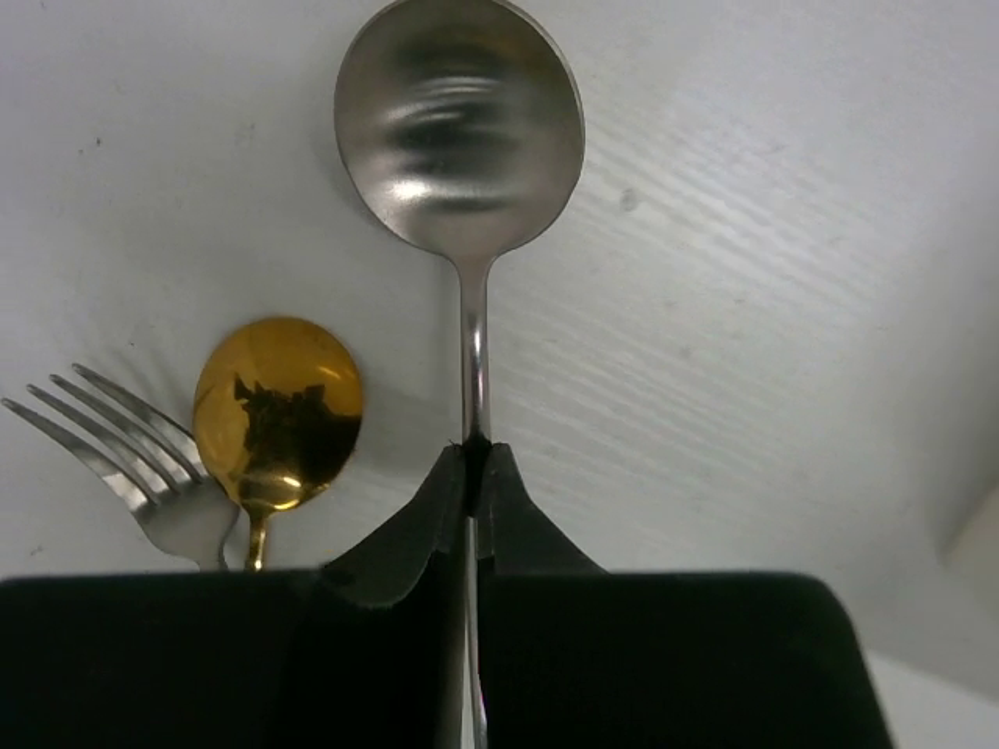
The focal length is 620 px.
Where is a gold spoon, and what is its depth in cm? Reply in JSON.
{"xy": [278, 409], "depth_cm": 14.7}
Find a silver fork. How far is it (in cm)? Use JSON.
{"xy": [141, 468], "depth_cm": 15.6}
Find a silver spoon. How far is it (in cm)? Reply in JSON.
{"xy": [458, 133], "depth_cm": 12.2}
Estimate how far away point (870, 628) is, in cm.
18.3
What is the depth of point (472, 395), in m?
0.15
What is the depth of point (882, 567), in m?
0.18
